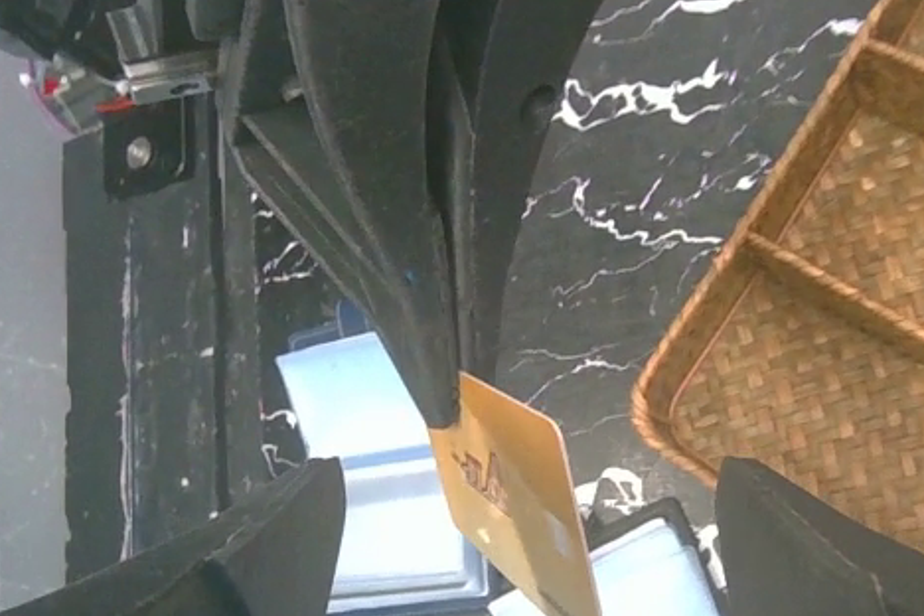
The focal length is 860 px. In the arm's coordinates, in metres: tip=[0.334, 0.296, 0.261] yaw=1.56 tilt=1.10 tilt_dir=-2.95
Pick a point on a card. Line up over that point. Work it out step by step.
Card: at (500, 455)
Going straight down, the gripper lands at: (547, 478)
Offset right in the image ≈ -0.017 m
Offset up in the image ≈ 0.007 m
Image right, in the arm's axes = (cos(yaw), sin(yaw)) = (cos(1.56), sin(1.56)) = (0.011, 1.000)
Image up, in the arm's axes = (-sin(yaw), cos(yaw)) = (-1.000, 0.011)
Move = offset right × image right + offset up × image up = -0.017 × (0.011, 1.000) + 0.007 × (-1.000, 0.011) = (-0.007, -0.017) m
New position = tip + move = (0.334, 0.296) + (-0.007, -0.017) = (0.327, 0.279) m
Distance to move = √((-0.007)² + (-0.017)²) = 0.018 m
Lined up already (within 0.02 m)? 0.018 < 0.02, so yes
